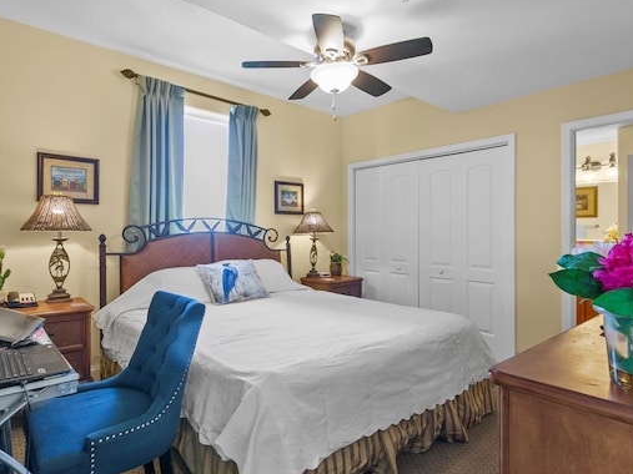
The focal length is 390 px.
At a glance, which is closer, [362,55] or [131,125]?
[362,55]

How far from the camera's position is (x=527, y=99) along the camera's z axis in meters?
3.74

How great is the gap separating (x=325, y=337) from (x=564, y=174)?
2.70 metres

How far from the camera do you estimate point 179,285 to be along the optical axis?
306cm

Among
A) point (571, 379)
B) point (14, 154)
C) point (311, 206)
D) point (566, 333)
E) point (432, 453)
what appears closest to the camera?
point (571, 379)

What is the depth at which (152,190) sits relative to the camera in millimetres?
3349

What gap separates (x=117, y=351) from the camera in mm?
2581

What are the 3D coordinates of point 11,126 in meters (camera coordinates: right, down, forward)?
(-2.23, -0.81, 2.73)

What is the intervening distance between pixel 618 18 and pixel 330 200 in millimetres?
3134

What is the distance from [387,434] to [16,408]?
1562 mm

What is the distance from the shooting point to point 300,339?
82.4 inches

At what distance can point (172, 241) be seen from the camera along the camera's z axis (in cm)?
346

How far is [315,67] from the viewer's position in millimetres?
2402

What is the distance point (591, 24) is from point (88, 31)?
138 inches

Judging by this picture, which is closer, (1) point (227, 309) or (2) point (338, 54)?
(2) point (338, 54)

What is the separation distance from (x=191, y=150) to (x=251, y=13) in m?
1.78

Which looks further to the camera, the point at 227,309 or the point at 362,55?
the point at 227,309

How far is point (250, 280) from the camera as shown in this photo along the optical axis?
332 cm

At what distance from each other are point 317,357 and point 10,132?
2753 millimetres

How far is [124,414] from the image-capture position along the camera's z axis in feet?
5.27

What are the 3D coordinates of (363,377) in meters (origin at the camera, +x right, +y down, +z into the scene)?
(0.22, 0.66, 1.85)

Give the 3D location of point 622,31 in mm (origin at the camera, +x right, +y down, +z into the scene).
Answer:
(1970, -1329, 2704)

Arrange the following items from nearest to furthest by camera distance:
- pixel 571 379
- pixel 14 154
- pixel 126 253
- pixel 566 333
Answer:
pixel 571 379 → pixel 566 333 → pixel 14 154 → pixel 126 253
